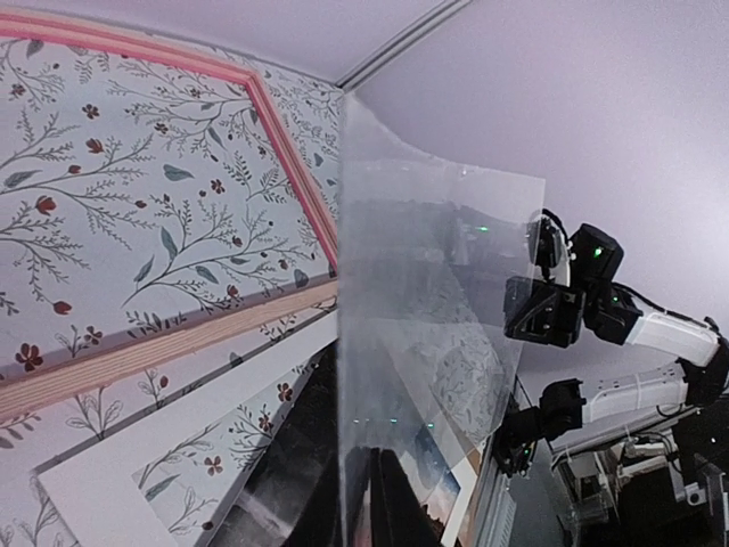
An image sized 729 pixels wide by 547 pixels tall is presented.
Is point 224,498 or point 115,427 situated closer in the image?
point 115,427

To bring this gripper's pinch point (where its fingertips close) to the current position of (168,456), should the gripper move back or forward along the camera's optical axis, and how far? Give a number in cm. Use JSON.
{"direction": "forward", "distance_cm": 10.8}

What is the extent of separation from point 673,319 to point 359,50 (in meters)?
0.758

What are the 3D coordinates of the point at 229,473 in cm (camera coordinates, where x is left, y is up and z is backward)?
(8.9, -14.0, -22.9)

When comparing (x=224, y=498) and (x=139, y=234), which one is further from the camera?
(x=139, y=234)

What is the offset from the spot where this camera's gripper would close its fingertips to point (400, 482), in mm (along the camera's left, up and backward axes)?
(-8, 6, 19)

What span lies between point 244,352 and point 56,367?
0.148 metres

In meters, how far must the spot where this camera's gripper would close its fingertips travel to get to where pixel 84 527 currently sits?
0.178

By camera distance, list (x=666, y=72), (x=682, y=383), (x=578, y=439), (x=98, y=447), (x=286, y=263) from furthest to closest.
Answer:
(x=578, y=439), (x=666, y=72), (x=682, y=383), (x=286, y=263), (x=98, y=447)

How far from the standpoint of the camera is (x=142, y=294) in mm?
242

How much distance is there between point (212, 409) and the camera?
24.3cm

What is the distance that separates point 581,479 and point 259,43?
4.584 feet

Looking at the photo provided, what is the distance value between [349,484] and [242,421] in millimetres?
211

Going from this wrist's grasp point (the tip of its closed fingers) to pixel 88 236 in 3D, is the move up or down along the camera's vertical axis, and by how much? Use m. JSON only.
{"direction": "up", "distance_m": 0.074}

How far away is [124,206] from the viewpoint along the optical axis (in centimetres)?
25.7

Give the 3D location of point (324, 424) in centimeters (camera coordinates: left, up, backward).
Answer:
(3.1, -13.3, -31.1)

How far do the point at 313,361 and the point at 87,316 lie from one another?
204 millimetres

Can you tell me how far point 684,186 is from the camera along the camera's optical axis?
574 mm

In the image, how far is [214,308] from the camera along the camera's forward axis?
288 millimetres

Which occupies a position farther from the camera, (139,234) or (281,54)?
(281,54)

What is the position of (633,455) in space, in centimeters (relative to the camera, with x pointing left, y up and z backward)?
(-99.9, -68.5, -106.6)

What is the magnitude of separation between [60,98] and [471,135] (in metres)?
0.713

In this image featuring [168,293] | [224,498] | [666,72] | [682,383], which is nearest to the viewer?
[224,498]

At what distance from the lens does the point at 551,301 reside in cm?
39.5

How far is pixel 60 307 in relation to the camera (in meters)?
0.188

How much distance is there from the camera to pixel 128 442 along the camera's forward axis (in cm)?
18.5

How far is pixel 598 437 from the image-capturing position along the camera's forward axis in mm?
756
